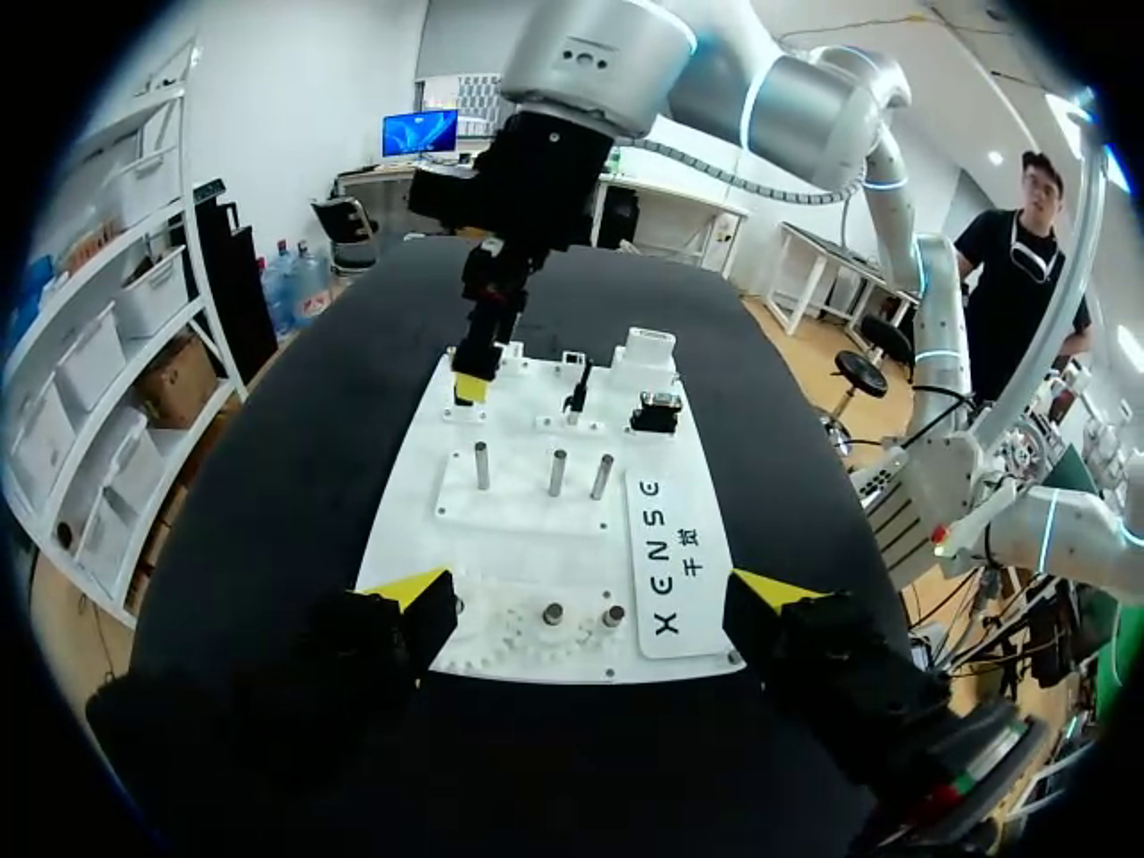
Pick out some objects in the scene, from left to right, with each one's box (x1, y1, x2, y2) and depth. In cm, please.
1. black office chair: [311, 197, 379, 277], 82.9 cm
2. white assembly board: [356, 329, 742, 683], 24.0 cm
3. white plastic gear: [434, 586, 515, 674], 17.8 cm
4. black office chair: [819, 316, 913, 458], 128.3 cm
5. black stool: [819, 350, 888, 458], 128.3 cm

